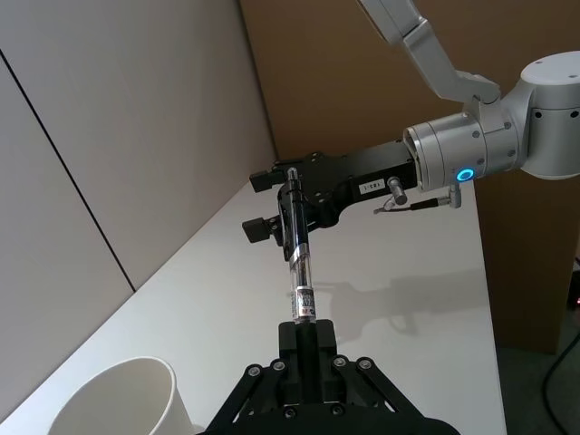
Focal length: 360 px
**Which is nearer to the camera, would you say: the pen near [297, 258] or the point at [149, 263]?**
The pen near [297, 258] is closer to the camera.

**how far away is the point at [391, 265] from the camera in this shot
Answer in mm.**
501 millimetres, roughly.

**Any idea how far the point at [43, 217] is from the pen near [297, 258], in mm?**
It comes to 413 millimetres.

